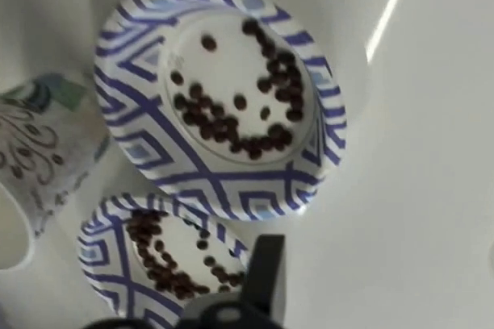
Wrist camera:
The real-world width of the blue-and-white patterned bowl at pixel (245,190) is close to 145 mm.
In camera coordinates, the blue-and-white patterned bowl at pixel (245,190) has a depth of 381 mm.
